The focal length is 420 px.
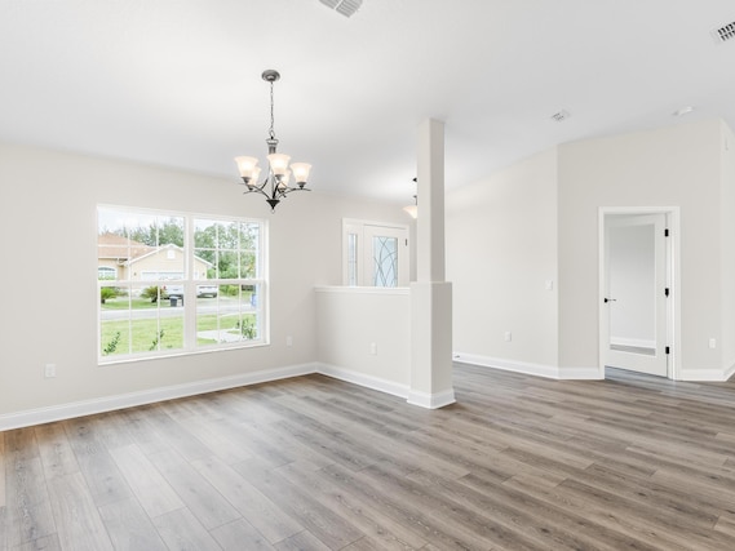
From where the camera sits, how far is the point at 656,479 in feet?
8.80

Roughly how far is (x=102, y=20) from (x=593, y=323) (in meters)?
5.52

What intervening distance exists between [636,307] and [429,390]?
11.0ft

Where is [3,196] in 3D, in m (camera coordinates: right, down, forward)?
(-3.14, -0.68, 3.65)

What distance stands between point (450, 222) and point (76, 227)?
16.1 feet

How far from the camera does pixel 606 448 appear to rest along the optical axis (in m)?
3.17

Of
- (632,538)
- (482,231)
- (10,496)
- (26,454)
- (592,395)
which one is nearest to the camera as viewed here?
(632,538)

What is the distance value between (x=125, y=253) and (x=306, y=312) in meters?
2.29

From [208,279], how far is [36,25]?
2907 mm

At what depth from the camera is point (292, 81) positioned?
10.9 feet

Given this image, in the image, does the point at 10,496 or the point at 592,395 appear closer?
the point at 10,496

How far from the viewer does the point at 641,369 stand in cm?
551

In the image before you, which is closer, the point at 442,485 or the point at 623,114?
the point at 442,485

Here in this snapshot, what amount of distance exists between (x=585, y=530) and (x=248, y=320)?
13.7 ft

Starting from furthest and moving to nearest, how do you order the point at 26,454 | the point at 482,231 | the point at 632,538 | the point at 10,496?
the point at 482,231, the point at 26,454, the point at 10,496, the point at 632,538

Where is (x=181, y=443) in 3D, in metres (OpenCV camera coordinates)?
(-1.46, 1.32, 3.33)

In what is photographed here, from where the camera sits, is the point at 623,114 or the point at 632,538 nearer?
the point at 632,538

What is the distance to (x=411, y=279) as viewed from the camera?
24.1ft

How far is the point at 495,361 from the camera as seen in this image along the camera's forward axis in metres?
5.95

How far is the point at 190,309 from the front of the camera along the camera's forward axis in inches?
190

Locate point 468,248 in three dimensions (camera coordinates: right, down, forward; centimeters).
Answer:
(153, -41, 643)

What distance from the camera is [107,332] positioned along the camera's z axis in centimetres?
429

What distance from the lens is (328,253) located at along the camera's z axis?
602 cm
